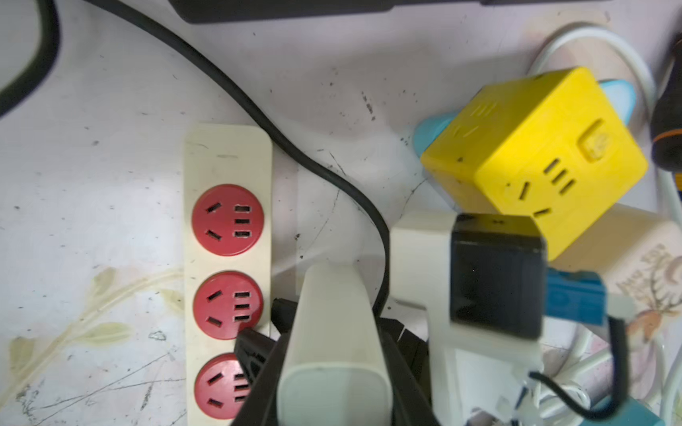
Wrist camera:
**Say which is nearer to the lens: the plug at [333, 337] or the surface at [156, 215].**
The plug at [333, 337]

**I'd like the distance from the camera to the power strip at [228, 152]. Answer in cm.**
Roughly 13.8 cm

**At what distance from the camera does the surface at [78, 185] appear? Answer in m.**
Roughly 0.147 m

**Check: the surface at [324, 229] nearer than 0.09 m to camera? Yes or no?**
No

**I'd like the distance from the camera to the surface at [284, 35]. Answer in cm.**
Roughly 16.2 cm

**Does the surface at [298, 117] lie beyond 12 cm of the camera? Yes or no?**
Yes

